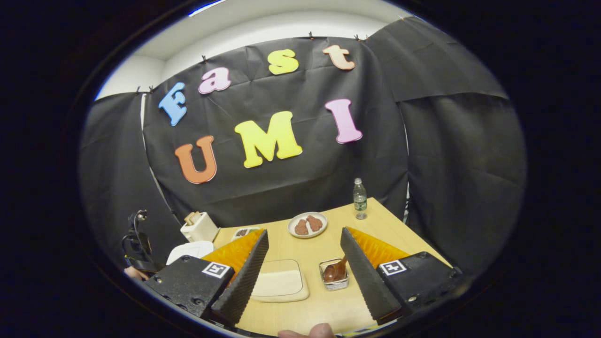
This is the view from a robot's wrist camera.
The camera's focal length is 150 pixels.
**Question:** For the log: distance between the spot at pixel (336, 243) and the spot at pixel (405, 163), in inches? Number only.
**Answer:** 33.5

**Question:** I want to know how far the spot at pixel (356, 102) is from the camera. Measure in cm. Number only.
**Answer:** 81.2

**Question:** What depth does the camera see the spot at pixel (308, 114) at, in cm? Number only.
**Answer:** 83.3

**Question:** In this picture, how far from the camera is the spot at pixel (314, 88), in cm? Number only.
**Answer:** 79.6

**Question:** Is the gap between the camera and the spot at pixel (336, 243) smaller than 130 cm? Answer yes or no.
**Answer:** Yes

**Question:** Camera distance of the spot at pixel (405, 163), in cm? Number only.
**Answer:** 92.2

